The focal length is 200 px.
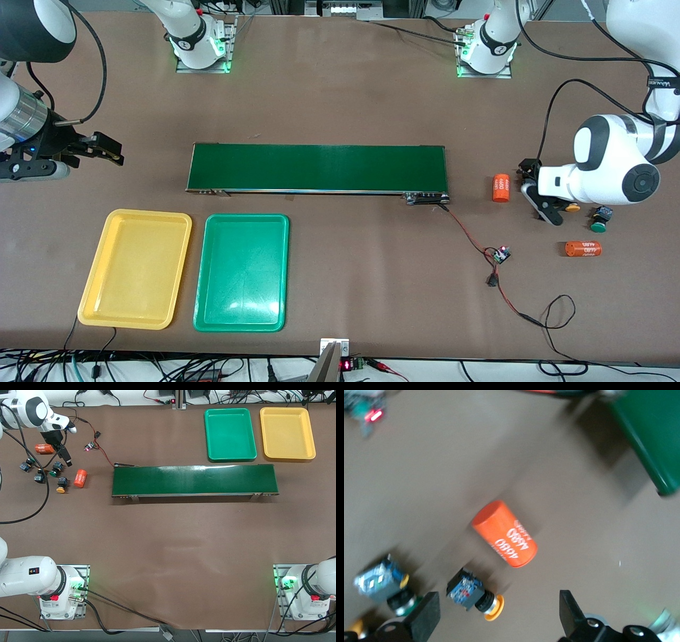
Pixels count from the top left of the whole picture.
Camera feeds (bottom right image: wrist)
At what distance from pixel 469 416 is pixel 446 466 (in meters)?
0.063

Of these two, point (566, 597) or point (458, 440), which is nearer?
point (566, 597)

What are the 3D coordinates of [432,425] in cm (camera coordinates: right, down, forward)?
(-8.9, -10.1, 22.2)

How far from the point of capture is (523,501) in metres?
0.280

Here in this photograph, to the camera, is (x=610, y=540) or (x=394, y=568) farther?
(x=610, y=540)

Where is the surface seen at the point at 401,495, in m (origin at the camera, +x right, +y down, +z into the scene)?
(-0.129, -0.026, 0.233)

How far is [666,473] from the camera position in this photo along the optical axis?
0.248 meters

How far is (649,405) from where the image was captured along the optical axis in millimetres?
214

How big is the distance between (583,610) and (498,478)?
295mm

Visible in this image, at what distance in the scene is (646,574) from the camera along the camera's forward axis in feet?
1.319

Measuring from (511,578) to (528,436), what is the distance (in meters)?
0.203

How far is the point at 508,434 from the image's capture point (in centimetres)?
24.8

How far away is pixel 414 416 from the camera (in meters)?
0.214

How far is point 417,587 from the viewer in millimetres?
273

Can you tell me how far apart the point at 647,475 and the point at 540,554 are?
0.711ft

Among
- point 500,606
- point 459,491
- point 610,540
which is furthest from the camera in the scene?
point 610,540

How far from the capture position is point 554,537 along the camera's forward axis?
312mm
